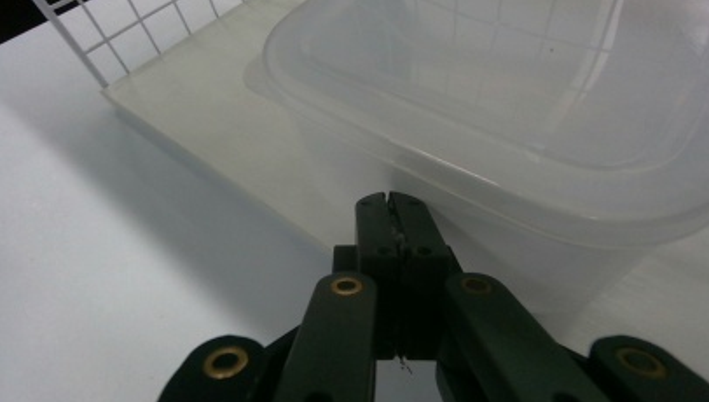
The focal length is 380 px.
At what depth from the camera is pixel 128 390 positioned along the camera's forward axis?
139 mm

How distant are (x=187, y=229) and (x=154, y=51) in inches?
6.64

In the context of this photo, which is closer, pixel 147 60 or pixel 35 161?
pixel 35 161

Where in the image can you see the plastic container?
(512,107)

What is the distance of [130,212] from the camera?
190 millimetres

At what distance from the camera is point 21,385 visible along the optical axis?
14.5cm

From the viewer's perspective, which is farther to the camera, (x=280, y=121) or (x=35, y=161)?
(x=35, y=161)

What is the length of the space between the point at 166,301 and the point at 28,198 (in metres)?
0.12

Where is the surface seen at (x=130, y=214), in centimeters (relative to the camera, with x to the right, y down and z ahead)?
(-11.2, 0.7, 19.0)

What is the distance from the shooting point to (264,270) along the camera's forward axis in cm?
16.2

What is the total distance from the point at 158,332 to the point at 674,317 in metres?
0.19

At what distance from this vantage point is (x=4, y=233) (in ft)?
0.63

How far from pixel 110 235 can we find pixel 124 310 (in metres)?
0.04

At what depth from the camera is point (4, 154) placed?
0.23m

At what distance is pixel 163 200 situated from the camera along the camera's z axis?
7.56 inches

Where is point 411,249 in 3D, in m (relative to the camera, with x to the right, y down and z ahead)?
(0.012, 0.010, 0.079)

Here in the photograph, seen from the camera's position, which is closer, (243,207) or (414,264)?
(414,264)

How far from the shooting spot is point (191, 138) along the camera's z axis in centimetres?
19.3
